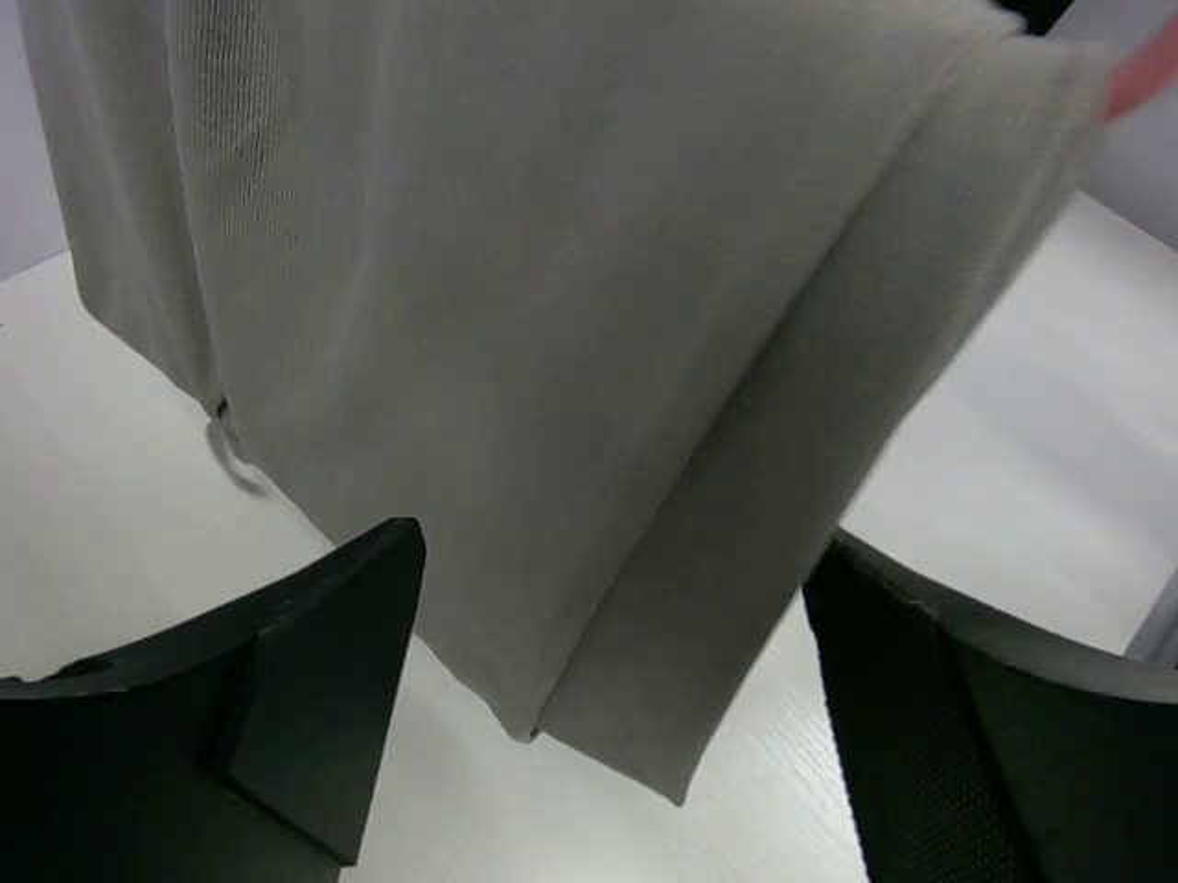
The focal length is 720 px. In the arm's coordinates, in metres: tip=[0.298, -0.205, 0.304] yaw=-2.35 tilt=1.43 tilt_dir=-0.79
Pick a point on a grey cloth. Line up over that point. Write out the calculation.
Grey cloth: at (586, 286)
Spot straight below the gripper: (561, 754)
Error right in the picture ≈ -0.007 m, after correcting for the viewing angle (in raw pixels, the point is right of the landing spot)
Error up in the picture ≈ 0.028 m
Picture right, in the arm's axes = (cos(yaw), sin(yaw)) = (cos(-2.35), sin(-2.35)) = (-0.703, -0.711)
Picture up, in the arm's axes = (-sin(yaw), cos(yaw)) = (0.711, -0.703)
Move = error right × picture right + error up × picture up = -0.007 × (-0.703, -0.711) + 0.028 × (0.711, -0.703) = (0.025, -0.015) m
Goal = tip + move = (0.298, -0.205) + (0.025, -0.015) = (0.323, -0.220) m
Distance to move = √(0.025² + (-0.015)²) = 0.029 m
Lined up before moving (within 0.02 m)? 0.029 ≥ 0.02, so no
